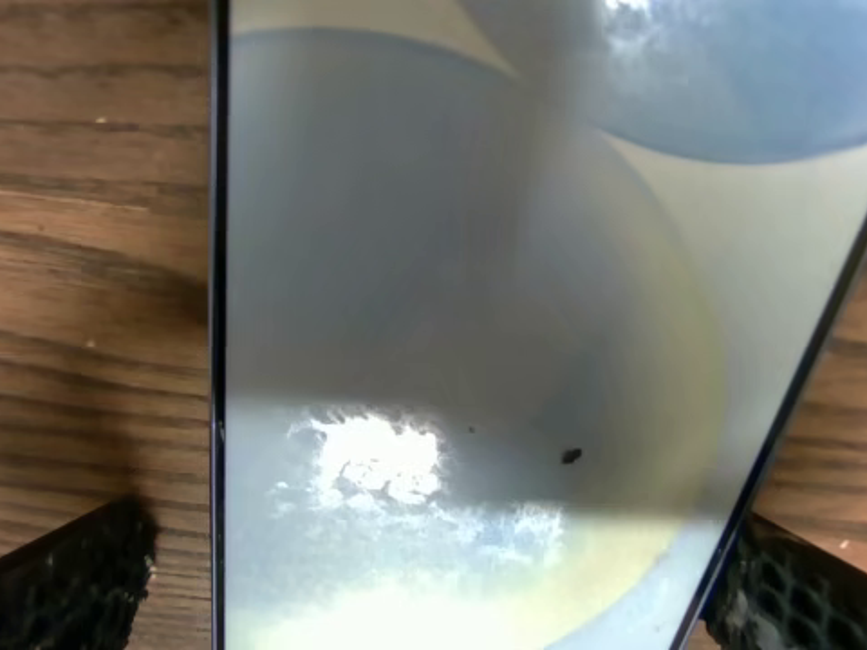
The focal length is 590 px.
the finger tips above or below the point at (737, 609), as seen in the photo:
above
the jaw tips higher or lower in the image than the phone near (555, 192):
lower
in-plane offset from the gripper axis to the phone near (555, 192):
0.02 metres right and 0.06 metres up
